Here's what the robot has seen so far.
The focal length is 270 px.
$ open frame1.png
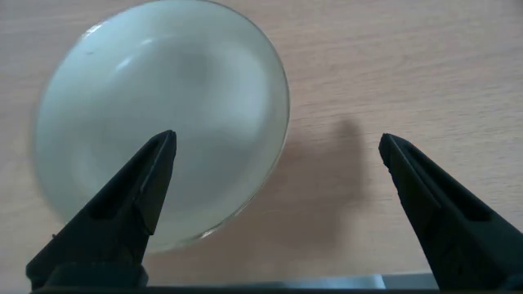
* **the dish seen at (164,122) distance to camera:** 0.181 metres.
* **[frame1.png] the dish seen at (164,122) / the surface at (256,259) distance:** 0.105 metres.
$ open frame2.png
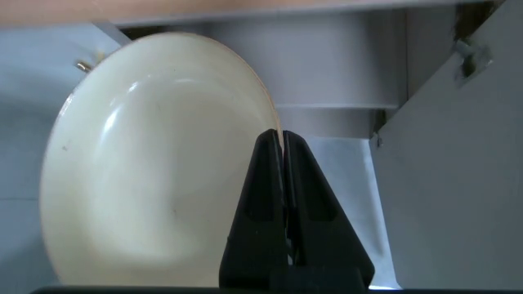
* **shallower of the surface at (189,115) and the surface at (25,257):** The surface at (189,115).
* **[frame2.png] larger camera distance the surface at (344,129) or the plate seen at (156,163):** The surface at (344,129).
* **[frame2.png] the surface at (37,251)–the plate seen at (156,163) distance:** 0.754 metres.
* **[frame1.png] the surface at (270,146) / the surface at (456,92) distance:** 0.124 metres.
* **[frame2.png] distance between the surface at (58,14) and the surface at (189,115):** 0.171 metres.
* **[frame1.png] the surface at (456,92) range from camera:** 0.169 metres.
